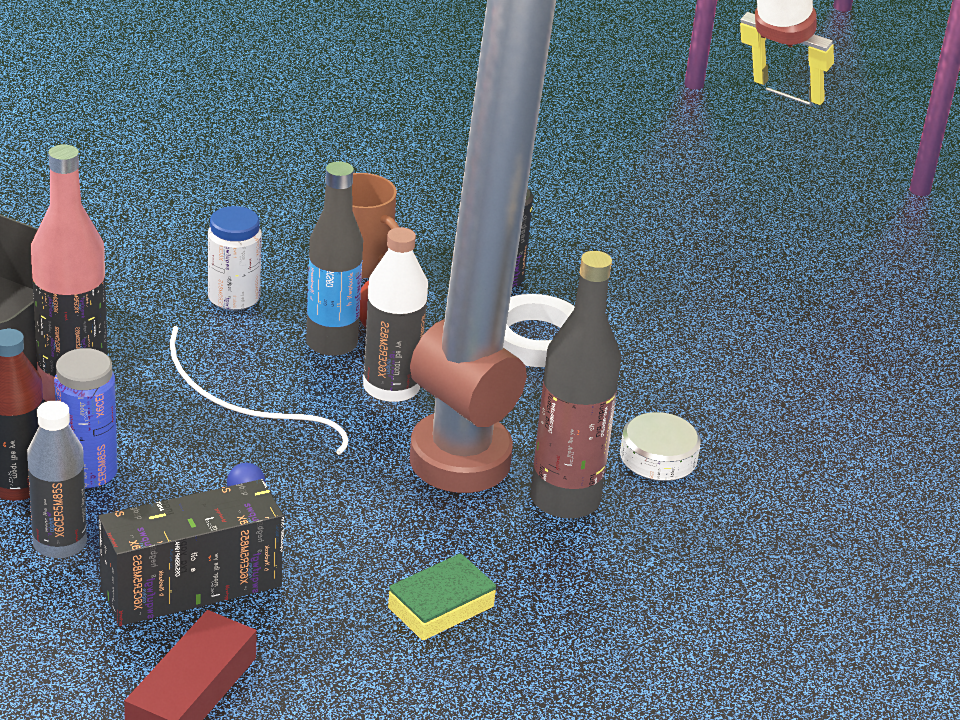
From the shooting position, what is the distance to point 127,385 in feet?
7.75

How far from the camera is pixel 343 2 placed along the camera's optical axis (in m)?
3.16

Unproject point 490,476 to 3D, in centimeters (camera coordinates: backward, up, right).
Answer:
(-224.9, -12.3, 1.1)

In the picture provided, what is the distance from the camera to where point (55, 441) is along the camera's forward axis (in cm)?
205.0

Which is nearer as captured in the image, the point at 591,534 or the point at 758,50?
the point at 591,534

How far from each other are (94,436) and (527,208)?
62.2 centimetres

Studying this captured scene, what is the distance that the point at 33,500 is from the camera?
209.1 cm

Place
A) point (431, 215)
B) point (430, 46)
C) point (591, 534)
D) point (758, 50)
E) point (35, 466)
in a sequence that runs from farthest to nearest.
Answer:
1. point (430, 46)
2. point (431, 215)
3. point (758, 50)
4. point (591, 534)
5. point (35, 466)

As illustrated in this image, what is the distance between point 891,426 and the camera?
2409mm

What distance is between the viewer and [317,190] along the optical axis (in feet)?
8.94

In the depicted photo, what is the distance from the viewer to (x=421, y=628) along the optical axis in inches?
81.06

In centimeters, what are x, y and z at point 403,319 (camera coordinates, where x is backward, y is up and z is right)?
(-231.0, 4.4, -8.3)

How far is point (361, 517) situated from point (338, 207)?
14.02 inches

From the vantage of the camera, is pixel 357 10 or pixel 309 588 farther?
pixel 357 10

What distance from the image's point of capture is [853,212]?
2783 millimetres

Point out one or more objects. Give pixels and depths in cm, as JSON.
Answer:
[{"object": "jar", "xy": [90, 409], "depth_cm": 214.7}]

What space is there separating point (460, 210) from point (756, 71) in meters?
0.48

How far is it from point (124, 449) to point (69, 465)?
20.9cm
